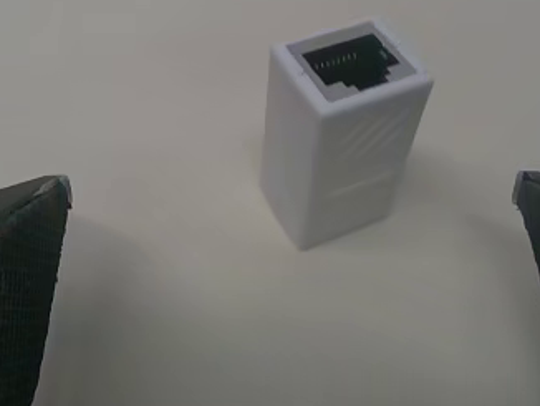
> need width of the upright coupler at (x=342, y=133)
That'd be about 2.6 cm.
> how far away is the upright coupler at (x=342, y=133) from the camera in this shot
Depth: 9.9 cm.
